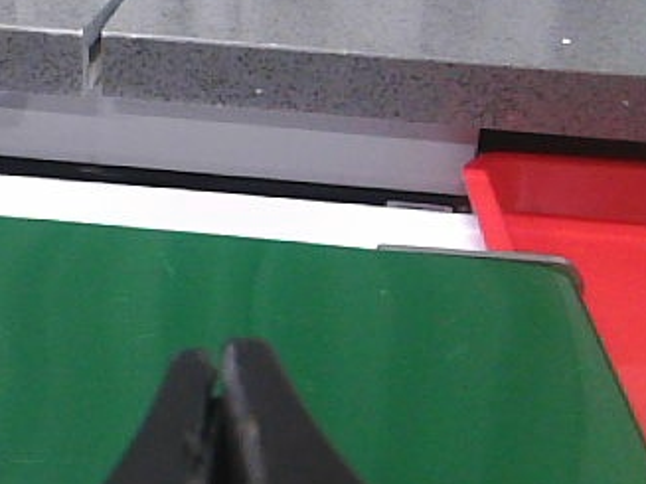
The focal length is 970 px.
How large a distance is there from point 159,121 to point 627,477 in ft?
1.124

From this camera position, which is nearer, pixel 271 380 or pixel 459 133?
pixel 271 380

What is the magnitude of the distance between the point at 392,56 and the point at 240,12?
0.343ft

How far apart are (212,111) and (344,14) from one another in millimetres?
105

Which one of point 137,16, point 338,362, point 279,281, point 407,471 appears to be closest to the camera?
point 407,471

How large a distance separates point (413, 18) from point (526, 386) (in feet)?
1.053

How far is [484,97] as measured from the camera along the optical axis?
0.535m

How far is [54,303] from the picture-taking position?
33.8cm

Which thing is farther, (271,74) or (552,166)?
(552,166)

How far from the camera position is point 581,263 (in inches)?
21.21

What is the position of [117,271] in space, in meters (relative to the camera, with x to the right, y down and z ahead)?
(-0.076, 0.011, 0.359)

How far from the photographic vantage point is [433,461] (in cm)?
29.2

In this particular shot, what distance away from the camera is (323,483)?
0.277ft

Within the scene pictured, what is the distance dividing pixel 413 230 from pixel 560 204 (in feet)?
0.286

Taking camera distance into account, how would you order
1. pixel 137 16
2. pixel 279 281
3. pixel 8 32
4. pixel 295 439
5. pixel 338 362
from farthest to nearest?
1. pixel 137 16
2. pixel 8 32
3. pixel 279 281
4. pixel 338 362
5. pixel 295 439

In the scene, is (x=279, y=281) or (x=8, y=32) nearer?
(x=279, y=281)

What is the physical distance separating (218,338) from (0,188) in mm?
273

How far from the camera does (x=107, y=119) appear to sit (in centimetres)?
55.5

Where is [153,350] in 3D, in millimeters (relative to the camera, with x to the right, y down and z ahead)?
(-56, 36, 321)

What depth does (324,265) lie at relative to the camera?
14.86 inches

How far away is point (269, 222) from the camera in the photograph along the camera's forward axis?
547 mm

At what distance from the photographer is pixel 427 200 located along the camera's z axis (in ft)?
1.927

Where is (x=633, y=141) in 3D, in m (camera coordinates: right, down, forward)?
(0.171, -0.057, 0.565)
